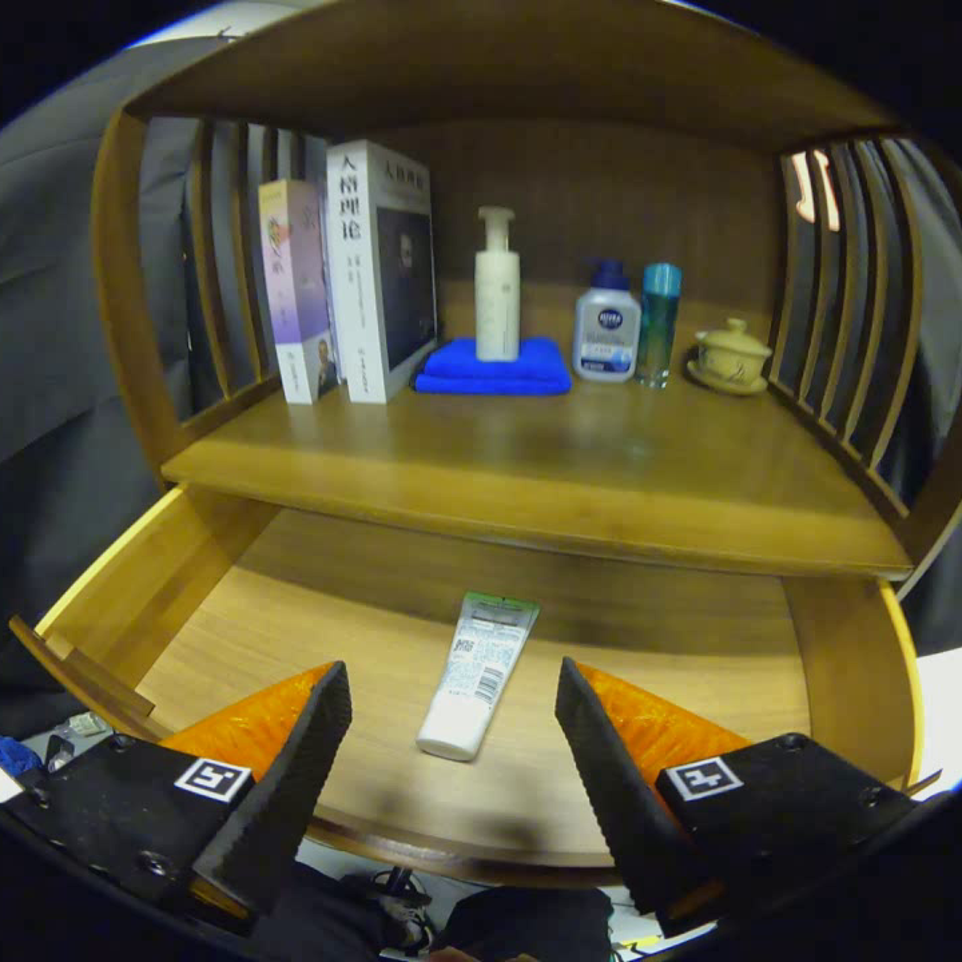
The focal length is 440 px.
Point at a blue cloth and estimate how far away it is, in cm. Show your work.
Location: (454, 376)
Endpoints: (422, 366), (565, 366)
Size in the image = 565 - 422 = 143 px
True size ≈ 12.4 cm
Distance = focal length * true size / size in the image = 440 * 12.4 / 143 = 38.2 cm
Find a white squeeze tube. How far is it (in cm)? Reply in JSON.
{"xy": [496, 619], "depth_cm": 28.2}
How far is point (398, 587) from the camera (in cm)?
33.2
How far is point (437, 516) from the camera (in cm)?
22.3
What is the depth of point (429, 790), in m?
0.20
